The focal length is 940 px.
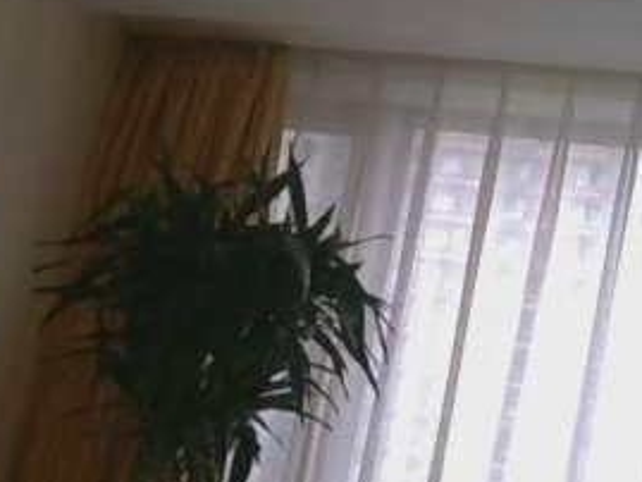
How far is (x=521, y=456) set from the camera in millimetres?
2381

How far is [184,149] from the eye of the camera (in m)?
2.73

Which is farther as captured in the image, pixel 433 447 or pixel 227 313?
pixel 433 447

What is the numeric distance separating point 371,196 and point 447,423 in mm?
695

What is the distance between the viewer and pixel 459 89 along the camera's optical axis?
108.06 inches

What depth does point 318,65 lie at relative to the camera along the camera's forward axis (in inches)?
112.28

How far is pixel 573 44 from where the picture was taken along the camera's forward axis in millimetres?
2365

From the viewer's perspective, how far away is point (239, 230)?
5.968 feet

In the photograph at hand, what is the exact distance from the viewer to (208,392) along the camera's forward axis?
1867mm

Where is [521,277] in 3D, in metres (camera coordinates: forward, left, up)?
(2.528, -0.541, -0.100)

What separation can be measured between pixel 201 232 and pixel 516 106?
3.934 feet

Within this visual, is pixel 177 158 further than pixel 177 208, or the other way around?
pixel 177 158

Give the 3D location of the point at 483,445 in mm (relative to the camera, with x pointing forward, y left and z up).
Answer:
(2417, -427, -534)

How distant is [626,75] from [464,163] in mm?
498

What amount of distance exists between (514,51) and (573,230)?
1.621ft

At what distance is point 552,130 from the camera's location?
263.5 centimetres

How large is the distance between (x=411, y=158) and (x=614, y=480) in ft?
3.47

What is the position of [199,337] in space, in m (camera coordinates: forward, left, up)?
(1.846, 0.237, -0.190)

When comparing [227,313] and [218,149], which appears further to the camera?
[218,149]

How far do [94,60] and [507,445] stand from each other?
157.6 centimetres

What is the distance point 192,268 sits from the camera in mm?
1824
